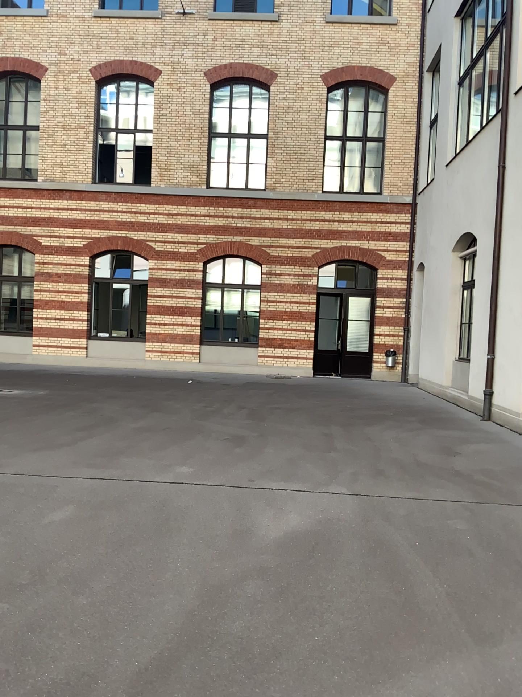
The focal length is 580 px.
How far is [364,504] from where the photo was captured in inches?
177

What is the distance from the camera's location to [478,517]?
4.32 metres

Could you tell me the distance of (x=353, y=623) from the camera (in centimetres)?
273

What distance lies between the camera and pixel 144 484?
4.65 m

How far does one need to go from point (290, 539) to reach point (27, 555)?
5.17 ft

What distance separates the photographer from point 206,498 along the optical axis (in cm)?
443

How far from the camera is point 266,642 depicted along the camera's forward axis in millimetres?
2551

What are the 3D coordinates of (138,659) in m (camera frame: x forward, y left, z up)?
(2.39, 0.51, -1.29)

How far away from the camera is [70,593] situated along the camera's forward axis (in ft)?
9.49

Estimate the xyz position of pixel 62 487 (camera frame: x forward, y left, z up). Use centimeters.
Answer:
(447, 154, -108)

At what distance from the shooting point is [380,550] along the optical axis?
3.61 meters

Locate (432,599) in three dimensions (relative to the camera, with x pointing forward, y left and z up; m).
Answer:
(3.00, -0.88, -1.31)

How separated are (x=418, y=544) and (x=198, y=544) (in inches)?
55.5

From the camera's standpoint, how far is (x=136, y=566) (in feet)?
10.6
